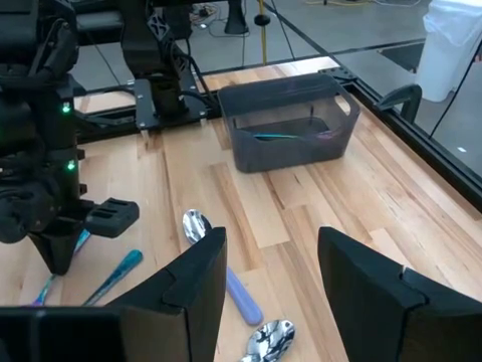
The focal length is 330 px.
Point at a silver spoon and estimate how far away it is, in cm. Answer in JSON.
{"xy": [272, 338], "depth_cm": 30.3}
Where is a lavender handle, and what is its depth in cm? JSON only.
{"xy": [247, 307], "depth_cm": 33.9}
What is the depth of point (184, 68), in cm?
54.9
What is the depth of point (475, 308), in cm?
5.8
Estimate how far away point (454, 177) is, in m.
0.458
